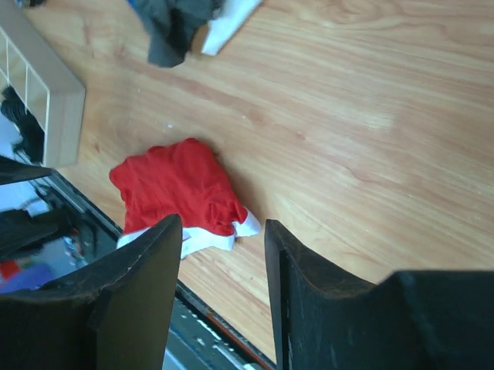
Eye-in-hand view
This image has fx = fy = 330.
| the grey garment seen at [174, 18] offset from the jaw tips along pointing direction (centimeters) | 22.3 |
| L/R of the grey garment w.r.t. gripper | left |
